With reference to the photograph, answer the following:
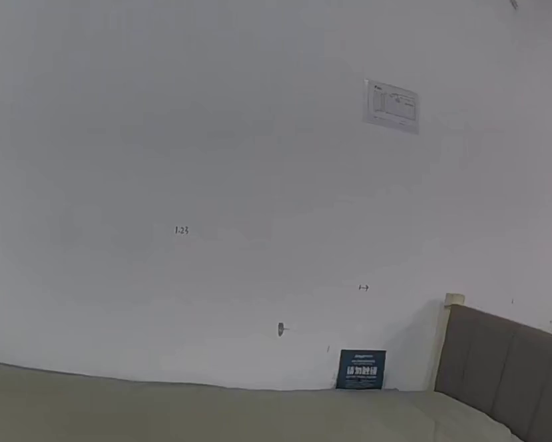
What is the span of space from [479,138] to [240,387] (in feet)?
4.22

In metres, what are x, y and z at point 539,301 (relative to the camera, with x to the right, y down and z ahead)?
(1.195, 0.300, 1.427)

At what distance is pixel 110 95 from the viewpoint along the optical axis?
1078 millimetres

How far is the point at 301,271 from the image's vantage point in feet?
3.88

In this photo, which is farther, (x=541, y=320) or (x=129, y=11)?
(x=541, y=320)

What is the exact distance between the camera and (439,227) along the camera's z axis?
1303mm

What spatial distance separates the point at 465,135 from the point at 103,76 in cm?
129.4

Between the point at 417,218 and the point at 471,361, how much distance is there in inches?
20.01

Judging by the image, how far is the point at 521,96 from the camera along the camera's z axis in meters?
1.43

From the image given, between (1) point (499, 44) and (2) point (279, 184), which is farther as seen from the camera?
(1) point (499, 44)

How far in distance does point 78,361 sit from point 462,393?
122.0 cm

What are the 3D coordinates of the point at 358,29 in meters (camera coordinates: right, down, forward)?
(0.313, -0.697, 1.271)

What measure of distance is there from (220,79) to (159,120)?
0.23 meters

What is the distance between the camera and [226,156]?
114.8 cm

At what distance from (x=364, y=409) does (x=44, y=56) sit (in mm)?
1489

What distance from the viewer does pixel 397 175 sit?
1275 mm

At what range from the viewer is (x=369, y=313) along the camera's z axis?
4.038ft

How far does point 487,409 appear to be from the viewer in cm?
89.2

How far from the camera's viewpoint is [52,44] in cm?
104.0

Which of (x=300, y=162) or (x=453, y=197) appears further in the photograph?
(x=453, y=197)

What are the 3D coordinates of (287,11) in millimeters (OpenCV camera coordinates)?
(61, -733, 1216)
